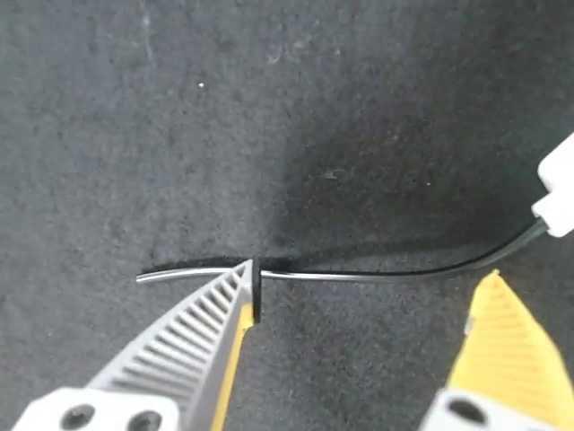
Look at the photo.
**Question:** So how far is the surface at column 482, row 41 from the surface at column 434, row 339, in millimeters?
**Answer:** Approx. 95 mm

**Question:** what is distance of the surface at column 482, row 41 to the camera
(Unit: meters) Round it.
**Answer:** Approx. 0.11 m

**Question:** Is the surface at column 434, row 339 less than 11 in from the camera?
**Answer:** Yes

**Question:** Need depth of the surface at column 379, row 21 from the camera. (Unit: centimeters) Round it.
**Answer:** Approx. 11 cm

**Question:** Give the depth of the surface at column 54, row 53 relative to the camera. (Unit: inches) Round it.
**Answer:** Approx. 5 in

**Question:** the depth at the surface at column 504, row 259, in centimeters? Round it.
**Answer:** Approx. 13 cm

